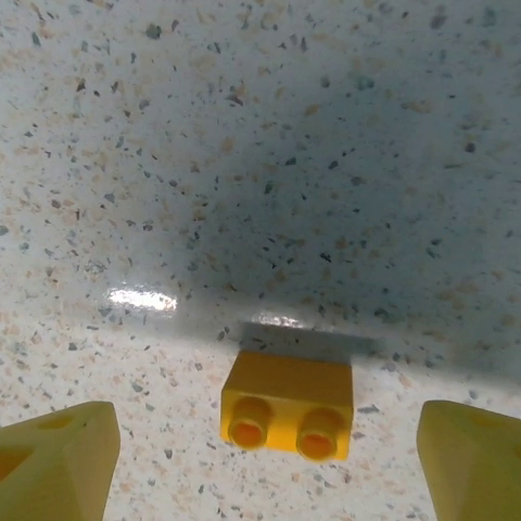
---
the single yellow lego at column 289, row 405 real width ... 32mm
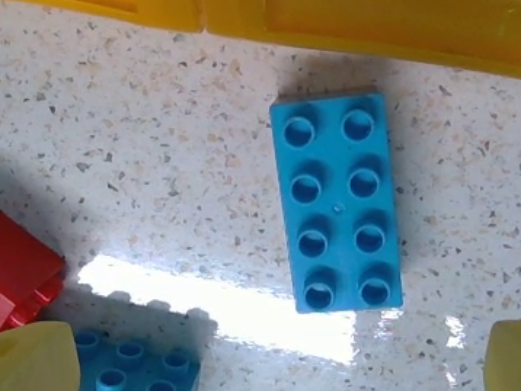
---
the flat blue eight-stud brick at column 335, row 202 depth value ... 162mm
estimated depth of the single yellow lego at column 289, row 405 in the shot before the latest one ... 99mm
